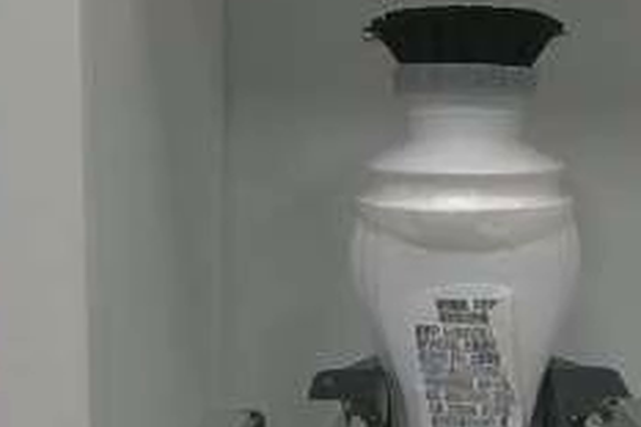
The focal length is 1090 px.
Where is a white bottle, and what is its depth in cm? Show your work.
Position in the image: (463, 254)
Edges: (353, 245), (576, 245)
Size in pixels = 576 - 353 = 223 px
Physical size ≈ 4.0 cm
Distance = focal length × physical size / size in pixels = 1090 × 4.0 / 223 = 19.6 cm
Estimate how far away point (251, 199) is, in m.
0.247
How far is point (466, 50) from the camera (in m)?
0.193
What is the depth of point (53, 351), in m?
0.163
